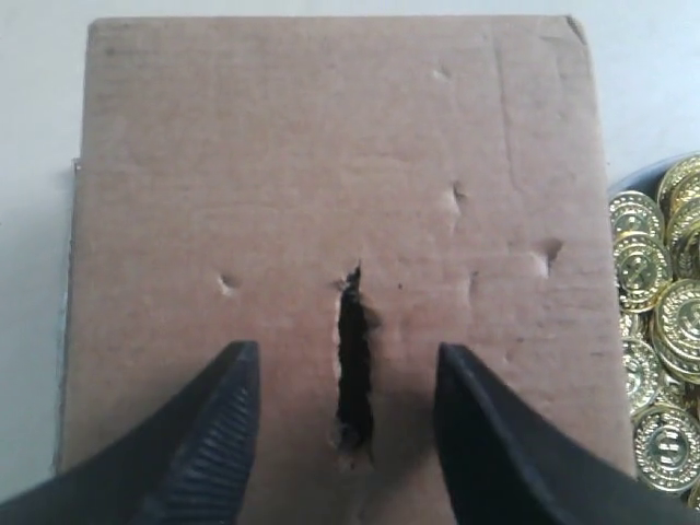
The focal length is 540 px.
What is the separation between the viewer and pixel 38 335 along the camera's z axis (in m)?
0.234

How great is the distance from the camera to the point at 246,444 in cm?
11.7

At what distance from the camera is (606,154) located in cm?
24.9

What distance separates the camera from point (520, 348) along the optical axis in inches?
5.12

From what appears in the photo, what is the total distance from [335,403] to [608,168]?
0.186 meters

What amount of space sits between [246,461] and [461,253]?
69mm

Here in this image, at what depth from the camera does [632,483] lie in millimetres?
70

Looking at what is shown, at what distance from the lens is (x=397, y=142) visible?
0.138 meters

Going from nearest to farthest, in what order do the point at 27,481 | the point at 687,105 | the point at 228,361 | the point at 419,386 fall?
the point at 228,361
the point at 419,386
the point at 27,481
the point at 687,105

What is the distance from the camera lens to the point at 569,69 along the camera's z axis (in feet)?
0.467

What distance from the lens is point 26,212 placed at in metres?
0.242

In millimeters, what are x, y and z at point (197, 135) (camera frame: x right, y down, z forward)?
(-38, -26, 136)

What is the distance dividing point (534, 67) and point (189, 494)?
4.97 inches

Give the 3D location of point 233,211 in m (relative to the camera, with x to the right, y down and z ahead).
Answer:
(-0.028, -0.007, 0.134)

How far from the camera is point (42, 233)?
241 millimetres

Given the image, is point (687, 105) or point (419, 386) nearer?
point (419, 386)

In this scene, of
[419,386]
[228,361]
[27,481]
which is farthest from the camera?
[27,481]

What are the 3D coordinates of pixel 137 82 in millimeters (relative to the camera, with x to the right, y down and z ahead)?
(-54, -40, 138)

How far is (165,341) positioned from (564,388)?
95mm

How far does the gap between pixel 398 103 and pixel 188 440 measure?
0.312 ft

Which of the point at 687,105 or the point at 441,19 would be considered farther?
the point at 687,105

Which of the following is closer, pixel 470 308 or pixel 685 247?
pixel 470 308

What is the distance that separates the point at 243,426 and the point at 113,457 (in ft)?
0.146
